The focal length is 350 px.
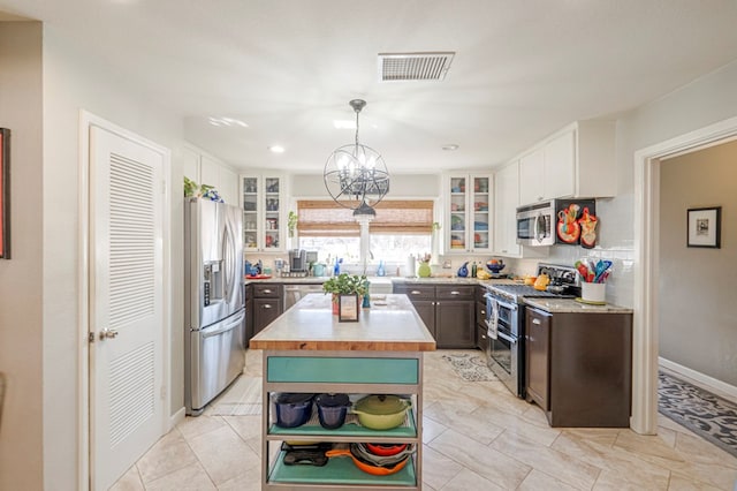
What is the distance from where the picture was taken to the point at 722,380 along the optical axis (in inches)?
130

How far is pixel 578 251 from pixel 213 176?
420 centimetres

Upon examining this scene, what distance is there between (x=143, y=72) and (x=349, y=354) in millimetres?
2098

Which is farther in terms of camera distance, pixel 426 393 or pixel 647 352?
pixel 426 393

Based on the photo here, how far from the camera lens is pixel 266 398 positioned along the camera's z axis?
186cm

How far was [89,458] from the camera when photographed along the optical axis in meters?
1.91

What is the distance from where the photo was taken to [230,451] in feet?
7.87

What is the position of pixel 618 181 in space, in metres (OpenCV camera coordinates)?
(2.09, -0.53, 2.89)

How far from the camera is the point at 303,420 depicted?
6.40ft

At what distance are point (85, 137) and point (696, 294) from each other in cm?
535

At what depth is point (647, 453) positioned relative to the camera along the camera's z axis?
7.83 ft

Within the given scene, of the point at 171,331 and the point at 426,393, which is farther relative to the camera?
the point at 426,393

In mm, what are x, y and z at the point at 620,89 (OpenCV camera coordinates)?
(1703, -1056, 2350)

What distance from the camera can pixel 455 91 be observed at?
7.78 feet

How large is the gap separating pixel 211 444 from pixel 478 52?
3.06m

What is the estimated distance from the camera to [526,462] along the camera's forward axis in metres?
2.29

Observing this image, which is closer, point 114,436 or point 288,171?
point 114,436

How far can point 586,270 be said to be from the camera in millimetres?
2922

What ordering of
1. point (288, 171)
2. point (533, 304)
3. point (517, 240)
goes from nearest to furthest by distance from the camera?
point (533, 304), point (517, 240), point (288, 171)

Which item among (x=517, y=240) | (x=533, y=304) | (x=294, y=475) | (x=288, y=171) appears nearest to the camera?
(x=294, y=475)

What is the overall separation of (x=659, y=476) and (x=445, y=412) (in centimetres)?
140

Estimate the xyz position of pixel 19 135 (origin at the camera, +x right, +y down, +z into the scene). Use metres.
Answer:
(-1.66, -0.52, 1.64)

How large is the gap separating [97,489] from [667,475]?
3377mm
